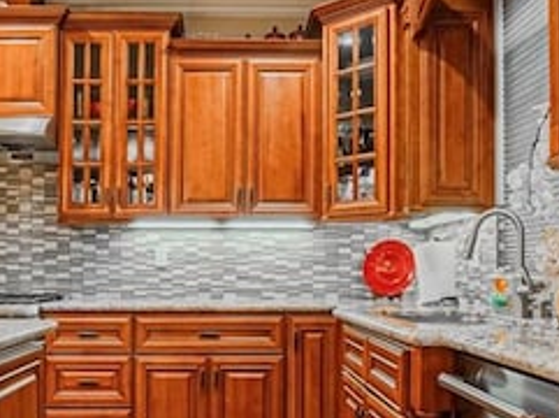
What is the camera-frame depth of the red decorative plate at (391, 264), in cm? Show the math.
Edge pixels: (389, 237), (389, 299)
Actual size across the line of sight: about 32.1 cm
Apparent size = 299 - 237 = 62 px
Focal length: about 740 px
Distance = focal length * actual size / apparent size = 740 * 32.1 / 62 = 383.1 cm
